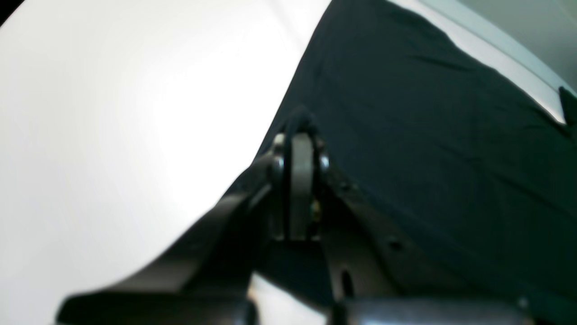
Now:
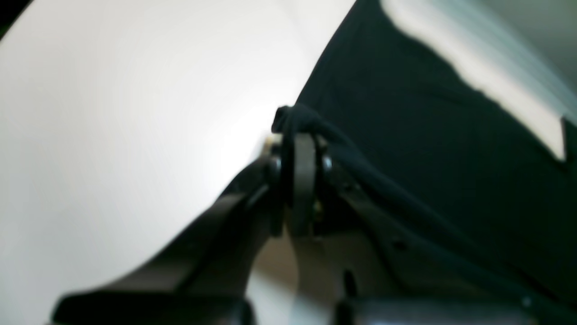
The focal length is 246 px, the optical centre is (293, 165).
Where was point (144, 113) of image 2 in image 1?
[112, 110]
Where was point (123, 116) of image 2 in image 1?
[88, 113]
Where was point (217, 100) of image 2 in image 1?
[196, 96]
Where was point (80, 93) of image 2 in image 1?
[41, 89]
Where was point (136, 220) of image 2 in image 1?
[95, 228]
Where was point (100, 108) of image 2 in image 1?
[63, 104]
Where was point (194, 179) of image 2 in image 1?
[166, 182]
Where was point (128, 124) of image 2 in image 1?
[93, 121]
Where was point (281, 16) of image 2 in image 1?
[267, 12]
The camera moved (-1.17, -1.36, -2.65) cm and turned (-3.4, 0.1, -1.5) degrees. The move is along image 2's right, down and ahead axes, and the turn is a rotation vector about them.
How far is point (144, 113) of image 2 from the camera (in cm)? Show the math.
Match in image 1: (112, 110)
Lens distortion: small
With the camera's turn undone = (112, 110) rotated by (3.4, -0.1, 1.5) degrees = (110, 90)
Parallax in x = 110 - 144 = -34 px
Pixels from centre = 110 - 293 = -183 px
Depth = (focal length * move right - pixels from centre * move ahead) / parallax = (246 * (-1.17) - (-183) * (-2.65)) / (-34) = (-287.82 - 484.95) / (-34) = -772.77 / (-34) = 22.7 cm
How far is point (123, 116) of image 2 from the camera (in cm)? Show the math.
Match in image 1: (88, 113)
Lens distortion: small
With the camera's turn undone = (88, 113) rotated by (3.4, -0.1, 1.5) degrees = (86, 92)
Parallax in x = 86 - 123 = -37 px
Pixels from centre = 86 - 293 = -207 px
Depth = (focal length * move right - pixels from centre * move ahead) / parallax = (246 * (-1.17) - (-207) * (-2.65)) / (-37) = (-287.82 - 548.55) / (-37) = -836.37 / (-37) = 22.6 cm
